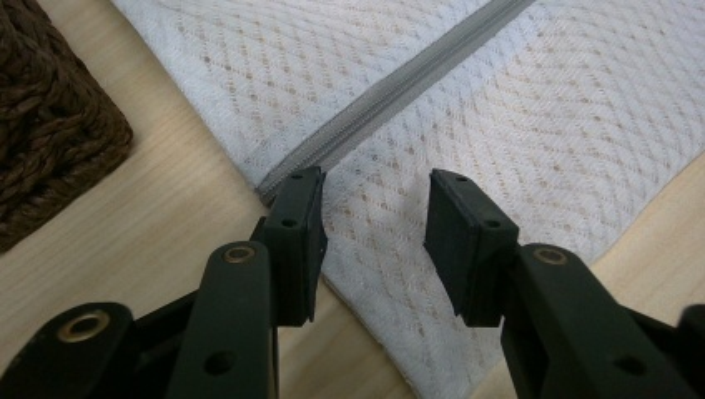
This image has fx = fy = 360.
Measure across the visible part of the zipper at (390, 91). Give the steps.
Real size ≈ 1.2 cm
Opposite edges: (381, 80), (403, 107)
Apparent size = √((403 − 381)² + (107 − 80)²) = 35 px
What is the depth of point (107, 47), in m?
0.13
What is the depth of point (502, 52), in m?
0.13
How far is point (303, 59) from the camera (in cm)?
11.7
